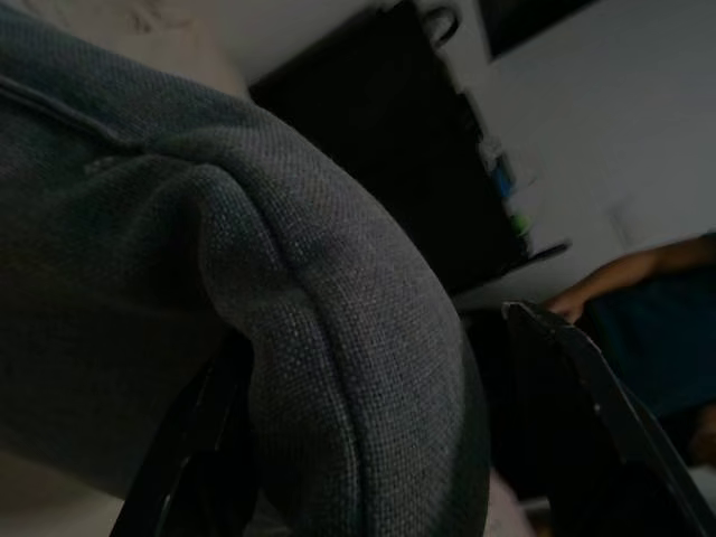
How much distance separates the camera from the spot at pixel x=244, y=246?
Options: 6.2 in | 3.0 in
3.0 in
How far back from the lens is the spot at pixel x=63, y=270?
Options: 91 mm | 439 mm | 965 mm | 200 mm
91 mm
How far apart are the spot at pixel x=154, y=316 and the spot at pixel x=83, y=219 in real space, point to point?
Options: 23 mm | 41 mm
23 mm
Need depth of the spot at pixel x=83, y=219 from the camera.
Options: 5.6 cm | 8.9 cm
8.9 cm
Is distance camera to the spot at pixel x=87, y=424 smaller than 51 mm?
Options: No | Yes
No
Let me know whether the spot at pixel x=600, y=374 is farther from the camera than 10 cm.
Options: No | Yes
No
